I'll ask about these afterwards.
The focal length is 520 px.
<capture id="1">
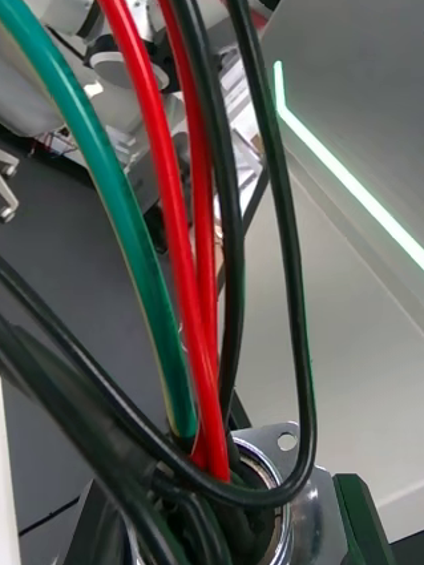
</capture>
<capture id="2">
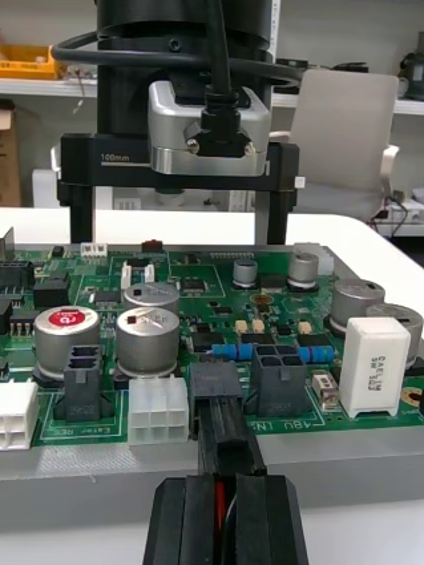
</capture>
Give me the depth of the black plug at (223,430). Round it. 12 cm, roughly.
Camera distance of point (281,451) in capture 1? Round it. It's roughly 10 cm from the lens.
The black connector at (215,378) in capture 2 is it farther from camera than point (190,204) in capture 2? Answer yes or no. no
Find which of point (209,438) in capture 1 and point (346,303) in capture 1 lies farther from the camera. My answer is point (346,303) in capture 1.
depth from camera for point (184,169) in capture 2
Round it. 18 cm, roughly.
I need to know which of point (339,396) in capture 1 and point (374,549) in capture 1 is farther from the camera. The farther one is point (339,396) in capture 1.
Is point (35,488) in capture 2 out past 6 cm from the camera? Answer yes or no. yes
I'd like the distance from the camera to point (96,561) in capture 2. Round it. 13 cm from the camera.
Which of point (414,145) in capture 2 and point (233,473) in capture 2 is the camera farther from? Point (414,145) in capture 2 lies farther out.
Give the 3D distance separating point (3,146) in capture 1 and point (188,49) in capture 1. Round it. ~286 cm
